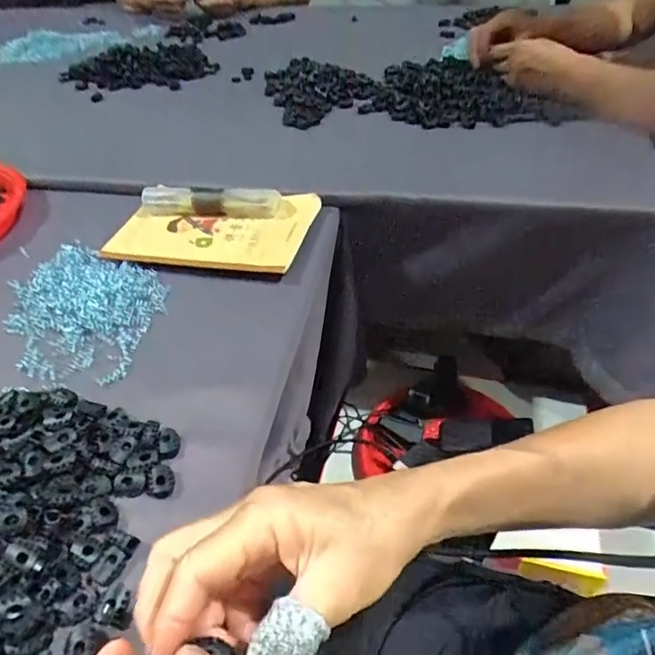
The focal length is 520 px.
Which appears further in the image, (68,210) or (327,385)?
(327,385)

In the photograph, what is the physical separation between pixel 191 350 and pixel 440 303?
37.2cm

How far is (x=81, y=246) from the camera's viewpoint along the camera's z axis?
22.71 inches

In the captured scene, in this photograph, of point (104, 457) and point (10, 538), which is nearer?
point (10, 538)

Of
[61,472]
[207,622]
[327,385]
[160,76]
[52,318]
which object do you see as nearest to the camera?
[207,622]

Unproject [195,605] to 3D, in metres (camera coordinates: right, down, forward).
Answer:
(-0.052, 0.108, 0.203)

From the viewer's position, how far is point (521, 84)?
762 mm

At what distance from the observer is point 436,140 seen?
0.780m

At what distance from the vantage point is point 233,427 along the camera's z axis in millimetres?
412

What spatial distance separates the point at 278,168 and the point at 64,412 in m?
0.769

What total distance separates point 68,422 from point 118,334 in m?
0.109

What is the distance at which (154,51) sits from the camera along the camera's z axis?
98.4 cm

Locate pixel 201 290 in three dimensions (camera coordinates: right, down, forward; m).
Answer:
(-0.126, -0.038, 0.523)

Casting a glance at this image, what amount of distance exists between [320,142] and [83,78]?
1.670ft

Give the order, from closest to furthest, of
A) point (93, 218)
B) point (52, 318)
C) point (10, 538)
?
point (10, 538)
point (52, 318)
point (93, 218)

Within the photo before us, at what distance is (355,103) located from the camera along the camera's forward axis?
30.80 inches

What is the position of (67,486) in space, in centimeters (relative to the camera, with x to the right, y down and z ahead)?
(-17.5, 10.7, 35.0)

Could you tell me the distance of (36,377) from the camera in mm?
448

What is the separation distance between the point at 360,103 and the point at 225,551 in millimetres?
719

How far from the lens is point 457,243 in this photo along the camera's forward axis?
24.54 inches

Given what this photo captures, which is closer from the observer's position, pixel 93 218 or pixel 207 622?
pixel 207 622

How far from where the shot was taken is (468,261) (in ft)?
2.106

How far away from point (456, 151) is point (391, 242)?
27.9 cm
